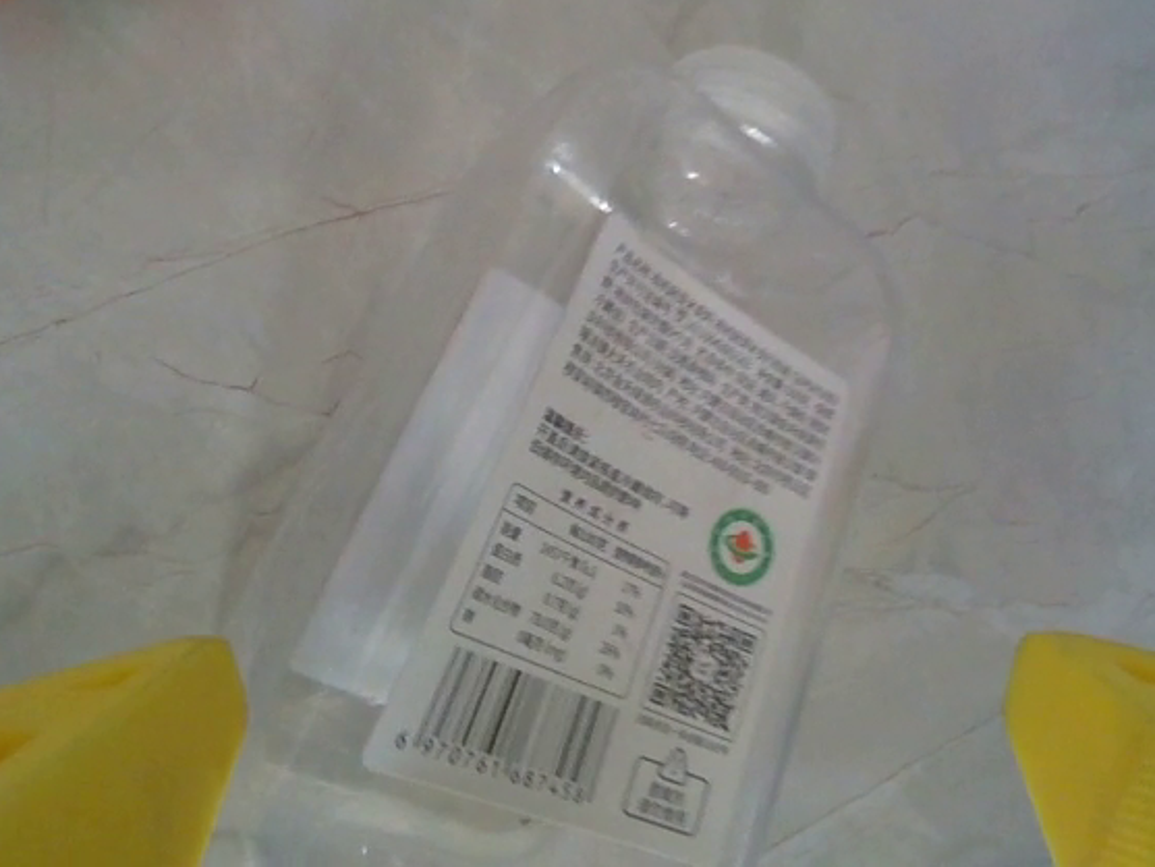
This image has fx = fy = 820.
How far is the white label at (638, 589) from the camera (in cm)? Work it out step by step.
Physical span ≈ 8.4 cm
Endpoints: (537, 817), (756, 324)
Span in the image = √((756 − 537)² + (817 − 324)²) = 539 px
Depth = focal length × physical span ÷ span in the image = 820 × 8.4 ÷ 539 = 12.8 cm
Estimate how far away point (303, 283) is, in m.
0.152
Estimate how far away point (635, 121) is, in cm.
19.6
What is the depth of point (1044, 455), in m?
0.273
